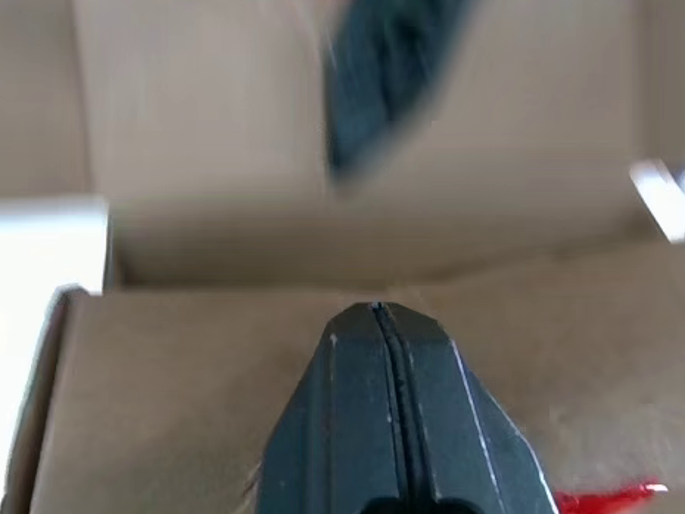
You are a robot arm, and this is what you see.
From the camera, how far is the spot at pixel (170, 379)? Answer in mm. Leave out the unit.
Answer:
98
I need the actual distance from the spot at pixel (419, 367) to the spot at pixel (170, 379), not the on-screen one. Answer in mm. Leave out the unit.
Answer:
48
What distance separates the spot at pixel (187, 433) from the camera? Answer in mm. Leave out the unit.
Answer:
90
